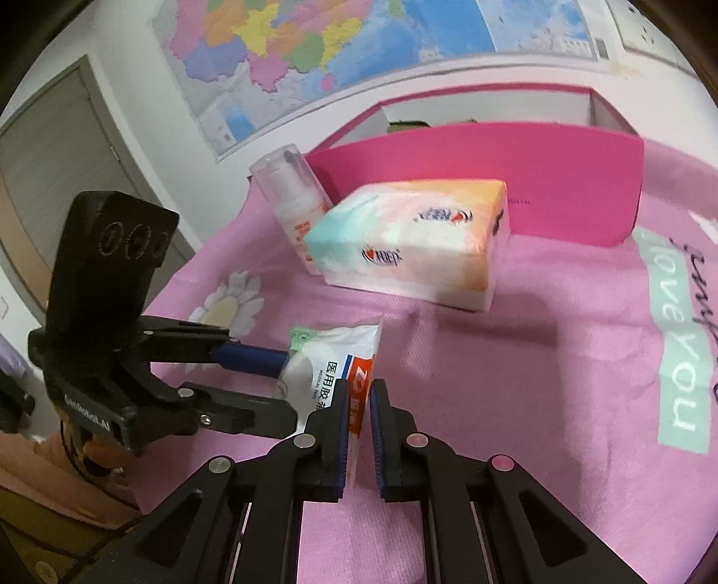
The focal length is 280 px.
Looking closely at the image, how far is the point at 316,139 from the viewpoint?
452mm

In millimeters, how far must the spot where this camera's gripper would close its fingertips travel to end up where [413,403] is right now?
27

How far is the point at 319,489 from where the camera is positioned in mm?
67

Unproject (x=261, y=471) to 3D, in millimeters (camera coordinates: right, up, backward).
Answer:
(-29, -46, -68)

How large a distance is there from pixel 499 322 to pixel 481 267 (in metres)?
0.036

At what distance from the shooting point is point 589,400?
9.3 centimetres

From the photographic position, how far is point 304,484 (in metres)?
0.067

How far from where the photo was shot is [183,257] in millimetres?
1266

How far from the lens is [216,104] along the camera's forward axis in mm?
472

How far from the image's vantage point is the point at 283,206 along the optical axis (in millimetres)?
202

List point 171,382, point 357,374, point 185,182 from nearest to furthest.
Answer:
1. point 357,374
2. point 171,382
3. point 185,182

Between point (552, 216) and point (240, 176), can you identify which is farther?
point (240, 176)

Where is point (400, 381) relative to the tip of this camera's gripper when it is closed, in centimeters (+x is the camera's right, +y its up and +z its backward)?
(2.0, 0.1, -1.6)

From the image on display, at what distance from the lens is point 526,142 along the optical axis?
0.410 feet

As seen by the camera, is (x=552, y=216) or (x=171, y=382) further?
(x=171, y=382)

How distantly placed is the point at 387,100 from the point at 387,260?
0.931ft

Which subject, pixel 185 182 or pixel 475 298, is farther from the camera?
pixel 185 182

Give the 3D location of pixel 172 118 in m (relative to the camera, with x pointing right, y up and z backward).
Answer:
(-0.644, 0.667, -0.591)

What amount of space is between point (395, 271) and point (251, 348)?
0.103 meters

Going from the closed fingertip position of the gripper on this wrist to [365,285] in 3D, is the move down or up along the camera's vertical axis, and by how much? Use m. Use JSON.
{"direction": "up", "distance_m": 0.057}

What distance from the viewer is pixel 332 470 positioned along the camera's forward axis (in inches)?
2.83

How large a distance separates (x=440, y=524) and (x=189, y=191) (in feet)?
4.257

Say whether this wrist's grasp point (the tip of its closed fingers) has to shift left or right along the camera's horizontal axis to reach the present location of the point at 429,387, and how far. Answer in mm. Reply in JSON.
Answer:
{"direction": "right", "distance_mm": 34}

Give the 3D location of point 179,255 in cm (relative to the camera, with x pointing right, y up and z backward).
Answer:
(-98.6, 32.3, -124.3)

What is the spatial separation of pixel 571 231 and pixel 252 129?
65.2 centimetres

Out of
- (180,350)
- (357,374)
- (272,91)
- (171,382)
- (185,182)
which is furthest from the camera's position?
(185,182)

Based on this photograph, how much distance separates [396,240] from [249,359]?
4.55 inches
